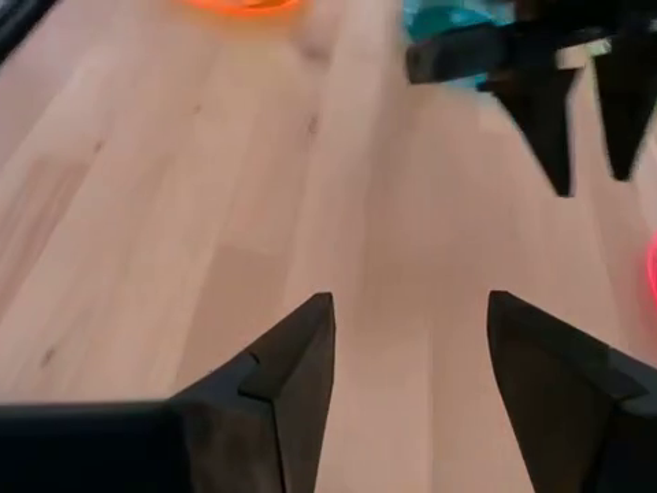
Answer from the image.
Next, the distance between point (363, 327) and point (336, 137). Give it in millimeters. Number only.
161

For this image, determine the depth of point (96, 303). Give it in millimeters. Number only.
248

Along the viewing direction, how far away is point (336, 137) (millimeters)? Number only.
351

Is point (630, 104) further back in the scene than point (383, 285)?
No.

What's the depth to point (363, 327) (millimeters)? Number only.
261

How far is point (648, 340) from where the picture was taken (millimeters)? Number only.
285

